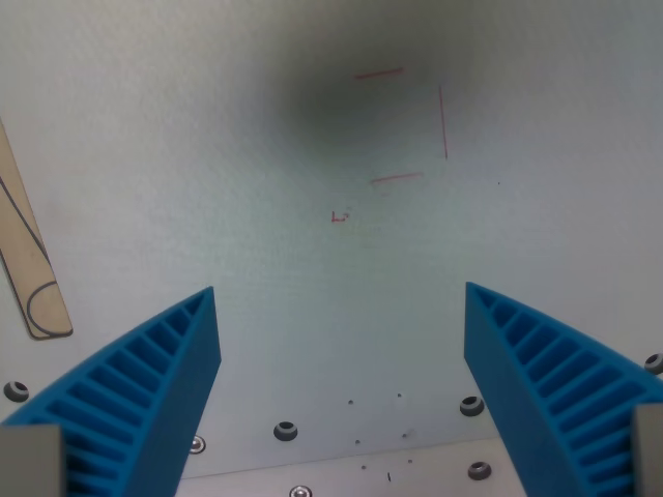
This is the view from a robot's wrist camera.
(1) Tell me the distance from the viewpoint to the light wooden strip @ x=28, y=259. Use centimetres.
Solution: 42.3 centimetres
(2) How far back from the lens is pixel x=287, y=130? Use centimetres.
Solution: 39.0 centimetres
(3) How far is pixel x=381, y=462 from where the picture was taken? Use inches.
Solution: 19.5 inches
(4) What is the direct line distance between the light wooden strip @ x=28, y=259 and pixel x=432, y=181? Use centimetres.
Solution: 27.2 centimetres
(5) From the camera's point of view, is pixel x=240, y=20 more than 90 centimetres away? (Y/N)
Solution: N
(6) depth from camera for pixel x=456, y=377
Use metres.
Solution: 0.469 metres
